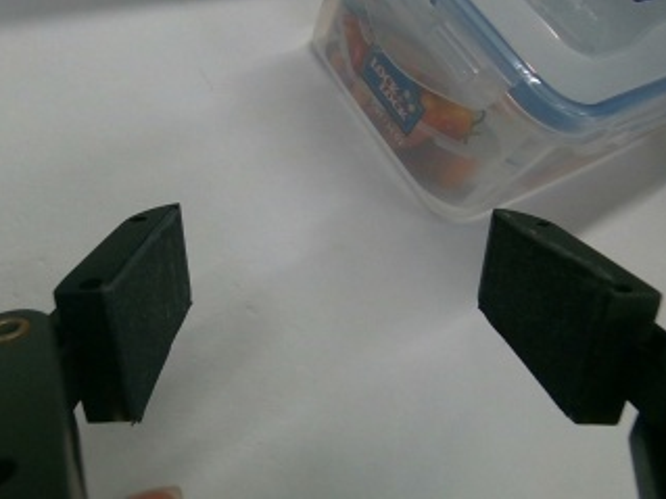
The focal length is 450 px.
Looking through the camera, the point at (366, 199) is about 17.9 cm away.
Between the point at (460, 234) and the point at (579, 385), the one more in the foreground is the point at (579, 385).
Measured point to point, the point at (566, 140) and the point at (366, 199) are 7.2 cm apart.
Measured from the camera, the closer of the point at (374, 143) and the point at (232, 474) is the point at (232, 474).
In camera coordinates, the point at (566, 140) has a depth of 13.1 cm.
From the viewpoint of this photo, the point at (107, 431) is 11.1 cm away.
